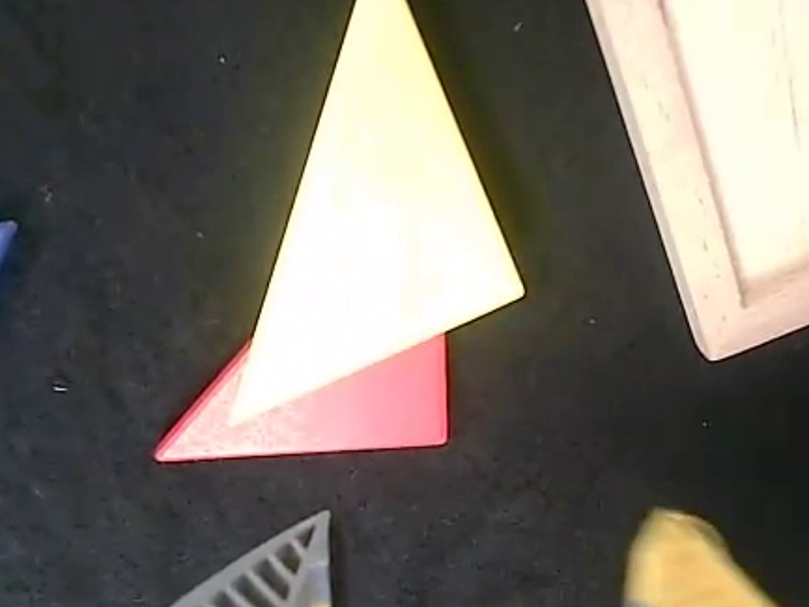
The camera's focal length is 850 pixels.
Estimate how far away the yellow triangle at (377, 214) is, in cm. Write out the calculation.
Physical size ≈ 4.3 cm
Opposite edges: (299, 191), (509, 255)
Size in the image = √((509 − 299)² + (255 − 191)²) = 220 px
Distance = focal length × physical size / size in the image = 850 × 4.3 / 220 = 16.6 cm
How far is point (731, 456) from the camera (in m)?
0.209
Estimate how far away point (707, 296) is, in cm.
18.0
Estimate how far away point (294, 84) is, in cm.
16.2
